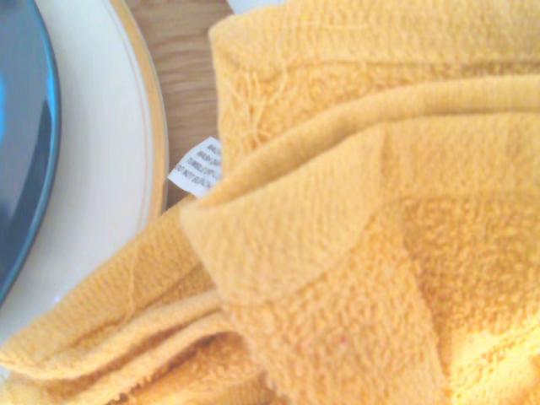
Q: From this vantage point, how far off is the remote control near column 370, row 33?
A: I'd need a view that shows the remote control, and this one doesn't.
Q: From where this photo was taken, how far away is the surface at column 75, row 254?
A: 160mm
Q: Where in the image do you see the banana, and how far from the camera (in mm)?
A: There isn't a banana in this view.
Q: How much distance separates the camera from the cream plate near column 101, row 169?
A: 167mm
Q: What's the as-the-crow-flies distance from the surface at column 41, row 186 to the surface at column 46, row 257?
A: 22mm
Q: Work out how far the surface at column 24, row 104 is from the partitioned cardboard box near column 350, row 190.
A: This image doesn't seem to have a partitioned cardboard box in it.
